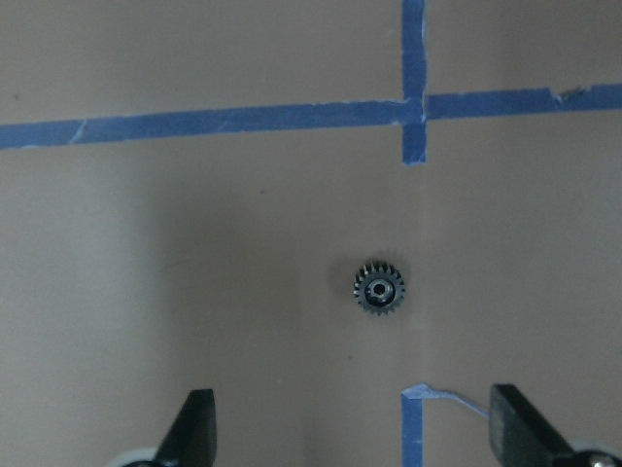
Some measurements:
How far is the small bearing gear beyond where the jaws currently end, along the gripper axis?
Options: 38 millimeters | 26 millimeters
38 millimeters
Say whether the small bearing gear is left of the gripper.
Options: No | Yes
No
